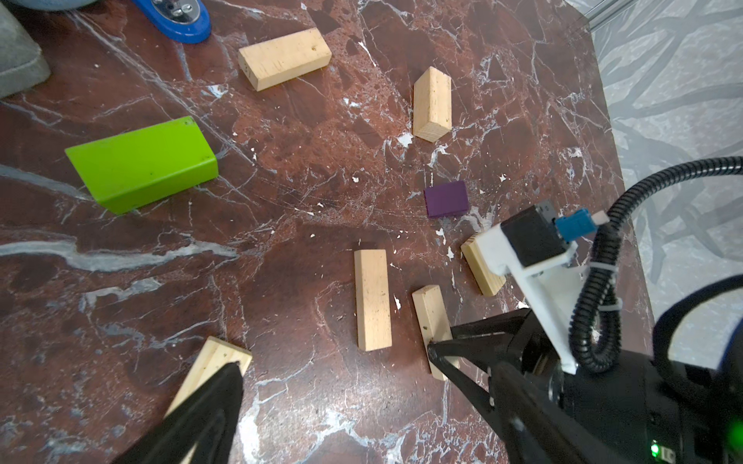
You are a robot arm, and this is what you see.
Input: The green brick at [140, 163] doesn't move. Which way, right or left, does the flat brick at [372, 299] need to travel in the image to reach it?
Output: Left.
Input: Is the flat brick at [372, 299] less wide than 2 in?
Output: Yes.
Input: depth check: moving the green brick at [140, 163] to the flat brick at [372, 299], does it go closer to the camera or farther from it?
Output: Farther.
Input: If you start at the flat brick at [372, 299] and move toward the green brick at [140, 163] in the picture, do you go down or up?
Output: Up.
